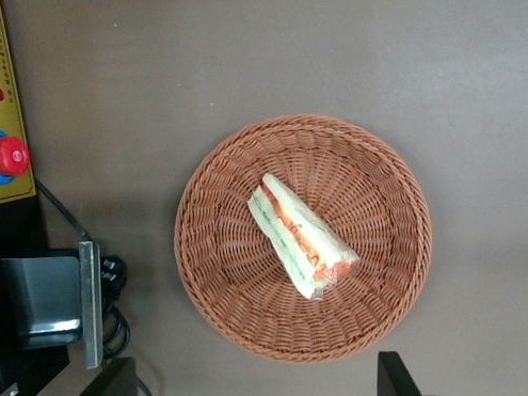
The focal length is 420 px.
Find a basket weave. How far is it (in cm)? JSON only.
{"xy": [340, 169], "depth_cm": 49.7}
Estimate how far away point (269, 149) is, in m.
0.483
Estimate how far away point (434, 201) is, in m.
0.519
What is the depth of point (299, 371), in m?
0.569
